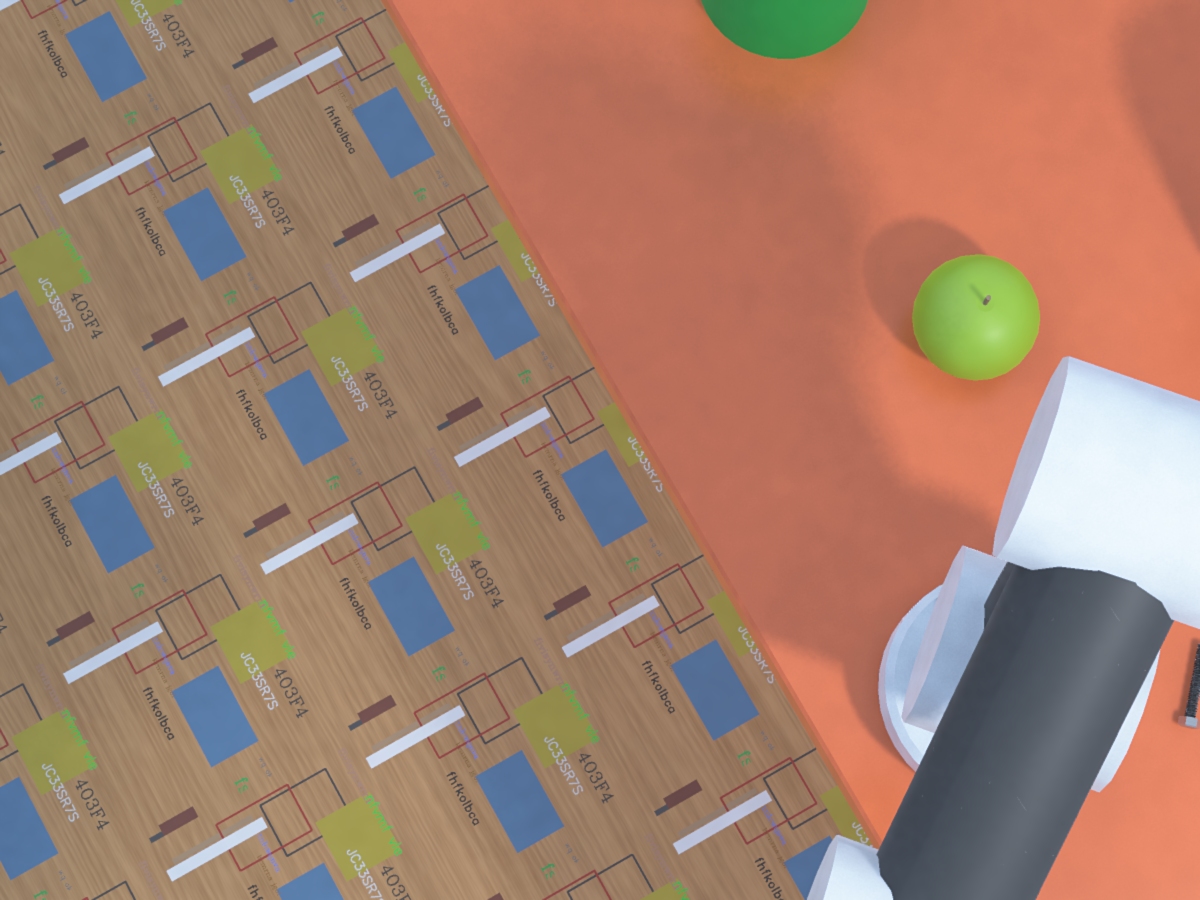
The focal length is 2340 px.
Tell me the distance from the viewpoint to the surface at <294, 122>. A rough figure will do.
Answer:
1.9 metres
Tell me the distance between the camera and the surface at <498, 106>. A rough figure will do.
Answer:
1.2 metres
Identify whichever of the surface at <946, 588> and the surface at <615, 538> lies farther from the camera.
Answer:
the surface at <615, 538>
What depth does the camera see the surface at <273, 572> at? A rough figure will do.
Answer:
1.8 metres
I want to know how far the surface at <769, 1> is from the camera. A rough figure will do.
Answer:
1.1 metres
